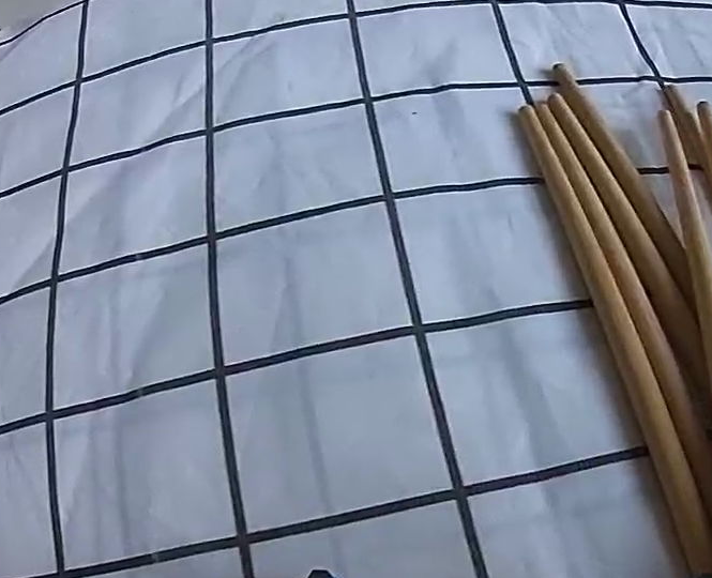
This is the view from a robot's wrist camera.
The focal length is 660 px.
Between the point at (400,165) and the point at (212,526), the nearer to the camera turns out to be the point at (212,526).
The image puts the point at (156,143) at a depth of 19 cm.
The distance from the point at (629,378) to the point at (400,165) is 8 cm.
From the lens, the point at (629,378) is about 14 cm away.
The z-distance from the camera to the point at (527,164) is 17 cm.
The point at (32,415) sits 15 cm from the camera.
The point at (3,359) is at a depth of 16 cm.
